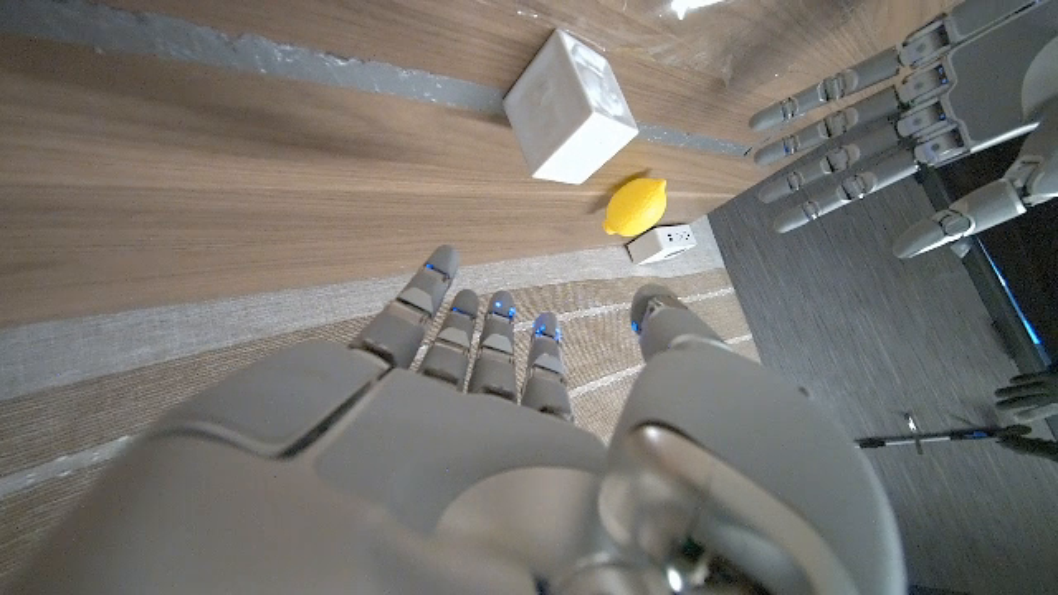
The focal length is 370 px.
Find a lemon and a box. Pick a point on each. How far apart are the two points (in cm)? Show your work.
Lemon: pixel (637, 205), depth ~ 43.2 cm
Box: pixel (569, 108), depth ~ 20.6 cm
Gap across the image ~ 11.0 cm
Depth gap = 43.2 - 20.6 = 22.6 cm
Straight-line distance = sqrt(gap across the image**2 + depth gap**2) = sqrt(11.0**2 + 22.6**2) = 25.1 cm
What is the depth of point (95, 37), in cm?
12.6
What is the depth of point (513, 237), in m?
0.47
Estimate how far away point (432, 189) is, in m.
0.30
